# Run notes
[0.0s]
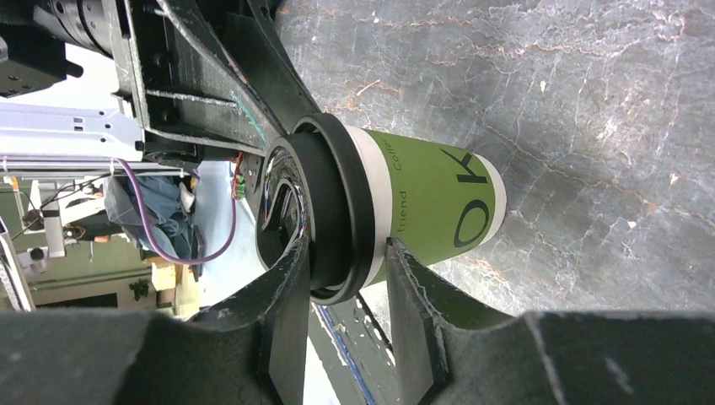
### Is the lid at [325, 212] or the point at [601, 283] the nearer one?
lid at [325, 212]

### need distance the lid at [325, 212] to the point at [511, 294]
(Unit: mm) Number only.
135

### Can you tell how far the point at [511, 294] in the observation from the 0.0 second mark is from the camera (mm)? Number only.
210

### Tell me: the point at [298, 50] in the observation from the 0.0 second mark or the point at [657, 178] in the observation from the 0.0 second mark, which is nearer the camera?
point at [657, 178] in the observation from the 0.0 second mark

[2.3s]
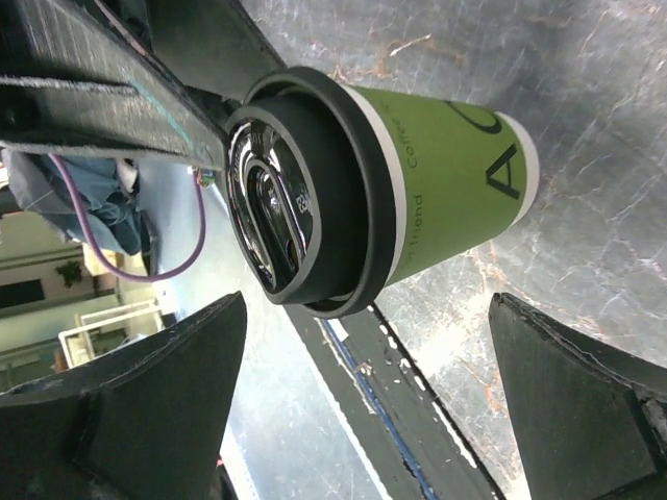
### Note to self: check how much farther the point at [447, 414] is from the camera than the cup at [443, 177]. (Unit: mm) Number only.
136

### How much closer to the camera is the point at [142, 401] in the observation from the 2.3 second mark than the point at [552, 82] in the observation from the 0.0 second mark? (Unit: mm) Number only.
99

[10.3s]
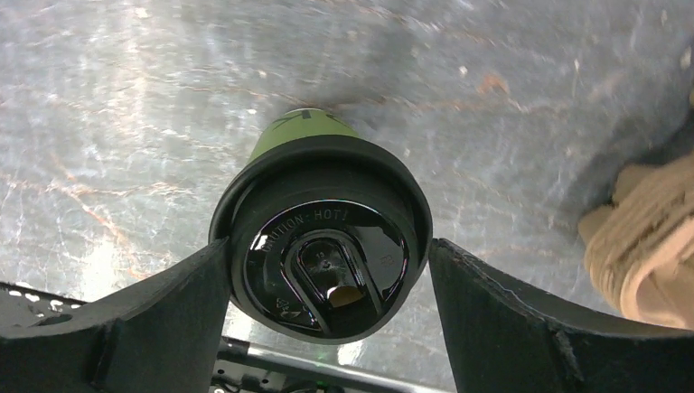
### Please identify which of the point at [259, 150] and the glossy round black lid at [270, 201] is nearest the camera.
glossy round black lid at [270, 201]

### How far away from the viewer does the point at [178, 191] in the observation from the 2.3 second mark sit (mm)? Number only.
683

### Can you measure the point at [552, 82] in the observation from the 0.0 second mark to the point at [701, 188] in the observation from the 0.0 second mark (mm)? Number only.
79

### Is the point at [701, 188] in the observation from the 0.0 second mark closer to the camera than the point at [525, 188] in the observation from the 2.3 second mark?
yes

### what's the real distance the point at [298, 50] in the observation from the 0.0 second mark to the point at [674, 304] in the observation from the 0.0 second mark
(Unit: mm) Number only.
398

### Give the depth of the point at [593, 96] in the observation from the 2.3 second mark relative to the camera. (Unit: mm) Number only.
175

